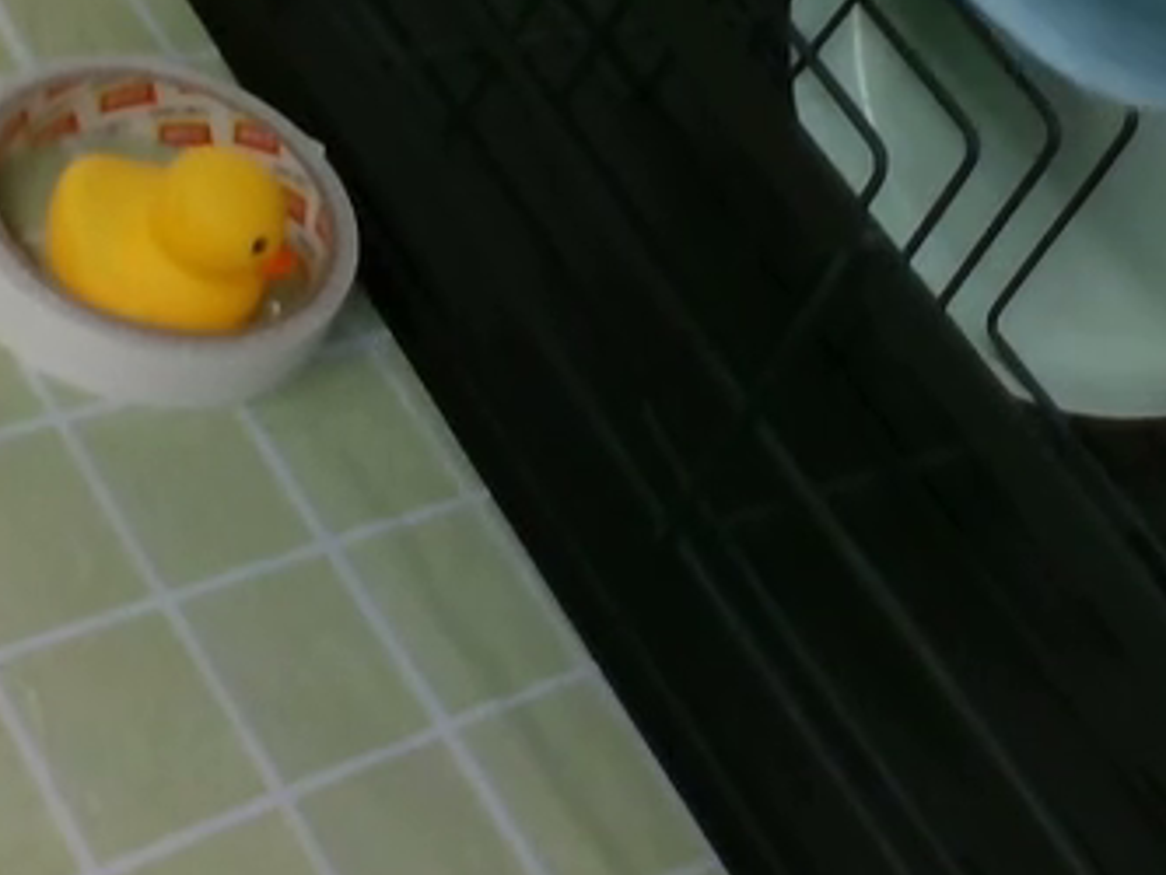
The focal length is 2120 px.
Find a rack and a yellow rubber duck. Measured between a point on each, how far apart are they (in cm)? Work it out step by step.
Rack: pixel (1041, 684), depth ≈ 50.0 cm
Yellow rubber duck: pixel (169, 246), depth ≈ 45.9 cm
Difference across the image ≈ 22.2 cm
Depth difference = 50.0 - 45.9 = 4.1 cm
Total distance = √(difference across the image² + depth difference²) = √(22.2² + 4.1²) = 22.6 cm
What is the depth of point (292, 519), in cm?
45.9
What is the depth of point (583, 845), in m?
0.436
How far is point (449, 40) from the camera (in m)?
0.553
